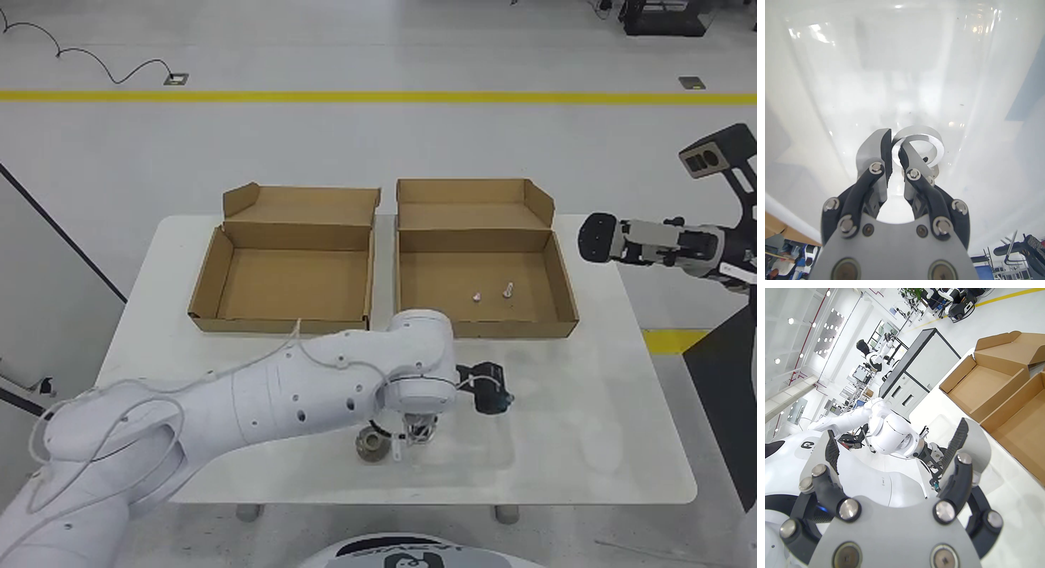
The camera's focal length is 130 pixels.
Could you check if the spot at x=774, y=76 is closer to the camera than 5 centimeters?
No
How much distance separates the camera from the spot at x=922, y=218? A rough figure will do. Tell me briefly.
Roughly 6 centimeters from the viewpoint.
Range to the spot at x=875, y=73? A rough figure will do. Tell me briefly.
Approximately 12 centimeters.
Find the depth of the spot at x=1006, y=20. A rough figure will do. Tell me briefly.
Depth: 9 centimeters.
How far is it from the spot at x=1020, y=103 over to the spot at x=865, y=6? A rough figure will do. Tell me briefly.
Roughly 17 centimeters.
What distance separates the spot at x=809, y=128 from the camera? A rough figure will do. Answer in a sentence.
The spot at x=809, y=128 sits about 16 centimeters away.
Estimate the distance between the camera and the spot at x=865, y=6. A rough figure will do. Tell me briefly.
9 centimeters.
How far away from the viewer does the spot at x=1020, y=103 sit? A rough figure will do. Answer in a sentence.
The depth is 13 centimeters.
